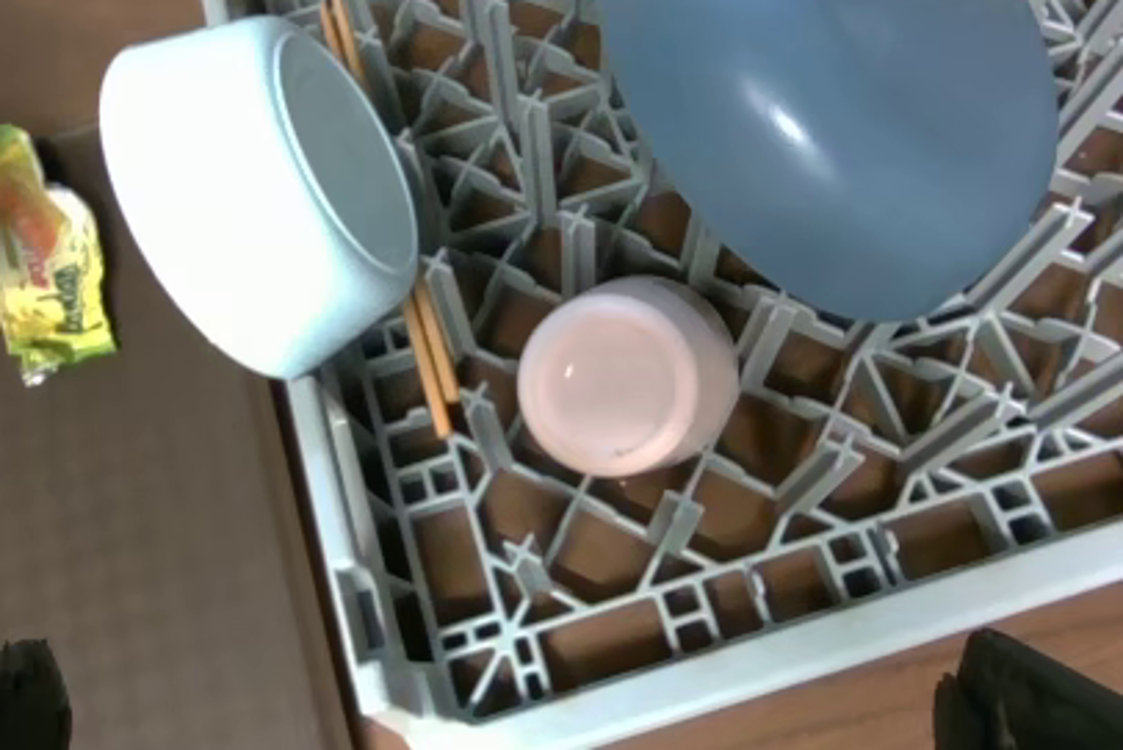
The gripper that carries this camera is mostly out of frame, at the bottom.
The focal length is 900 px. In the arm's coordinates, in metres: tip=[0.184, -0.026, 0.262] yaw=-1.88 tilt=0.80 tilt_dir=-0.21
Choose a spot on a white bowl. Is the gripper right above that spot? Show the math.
White bowl: at (261, 186)
Going straight down, the gripper lands at: (563, 726)
Error right in the picture ≈ -0.076 m
Error up in the picture ≈ 0.140 m
Picture right, in the arm's axes = (cos(yaw), sin(yaw)) = (cos(-1.88), sin(-1.88)) = (-0.304, -0.953)
Picture up, in the arm's axes = (-sin(yaw), cos(yaw)) = (0.953, -0.304)
Move = error right × picture right + error up × picture up = -0.076 × (-0.304, -0.953) + 0.140 × (0.953, -0.304) = (0.157, 0.030) m
Goal = tip + move = (0.184, -0.026) + (0.157, 0.030) = (0.341, 0.004) m
Length of the move = √(0.157² + 0.030²) = 0.160 m
Lined up (within 0.02 m)? 0.160 ≥ 0.02, so no
